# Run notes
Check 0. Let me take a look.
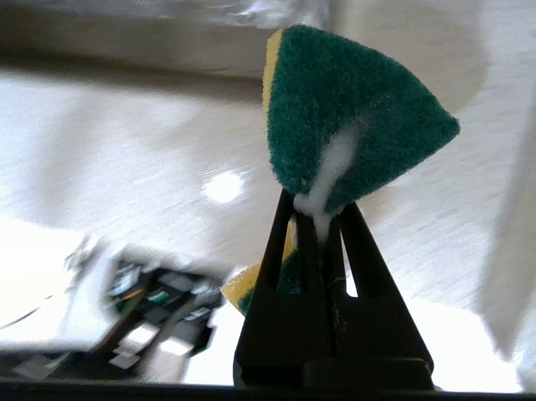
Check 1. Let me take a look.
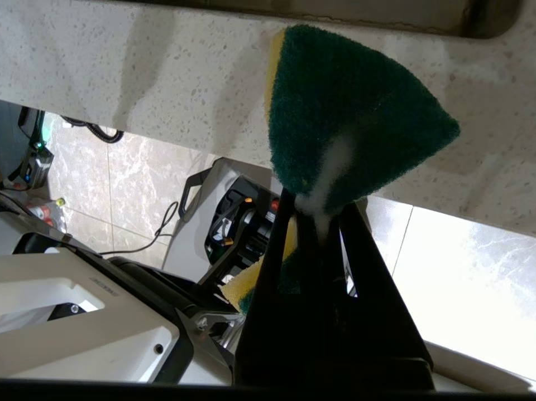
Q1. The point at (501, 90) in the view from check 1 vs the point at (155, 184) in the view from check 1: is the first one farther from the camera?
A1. No.

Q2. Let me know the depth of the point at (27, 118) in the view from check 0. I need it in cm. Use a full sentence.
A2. Measured from the camera, the point at (27, 118) in the view from check 0 is 21.0 centimetres away.

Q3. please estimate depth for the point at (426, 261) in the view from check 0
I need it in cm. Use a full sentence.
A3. The camera sees the point at (426, 261) in the view from check 0 at a depth of 18.9 centimetres.

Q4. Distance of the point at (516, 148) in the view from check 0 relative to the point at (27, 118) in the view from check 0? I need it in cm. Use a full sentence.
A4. The direct distance between the point at (27, 118) in the view from check 0 and the point at (516, 148) in the view from check 0 works out to 26.4 centimetres.

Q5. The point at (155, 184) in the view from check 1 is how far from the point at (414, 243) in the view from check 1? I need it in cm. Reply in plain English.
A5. Straight-line distance, the point at (414, 243) in the view from check 1 to the point at (155, 184) in the view from check 1: 99.9 centimetres.

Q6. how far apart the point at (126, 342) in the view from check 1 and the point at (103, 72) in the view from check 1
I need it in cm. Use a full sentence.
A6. The point at (126, 342) in the view from check 1 and the point at (103, 72) in the view from check 1 are 24.9 centimetres apart.

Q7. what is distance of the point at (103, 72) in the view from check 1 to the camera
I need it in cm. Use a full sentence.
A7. The camera sees the point at (103, 72) in the view from check 1 at a depth of 29.9 centimetres.

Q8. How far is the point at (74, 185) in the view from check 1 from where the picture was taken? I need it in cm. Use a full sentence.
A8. The distance from the camera to the point at (74, 185) in the view from check 1 comes out to 165.0 centimetres.

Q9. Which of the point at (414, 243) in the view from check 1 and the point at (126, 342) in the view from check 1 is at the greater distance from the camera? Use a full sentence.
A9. Comparing how far the point at (414, 243) in the view from check 1 and the point at (126, 342) in the view from check 1 are from the camera, the farther is the point at (414, 243) in the view from check 1.

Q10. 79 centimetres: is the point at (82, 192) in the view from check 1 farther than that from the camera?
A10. Yes.

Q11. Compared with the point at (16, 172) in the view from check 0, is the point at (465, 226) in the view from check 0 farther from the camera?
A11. No.

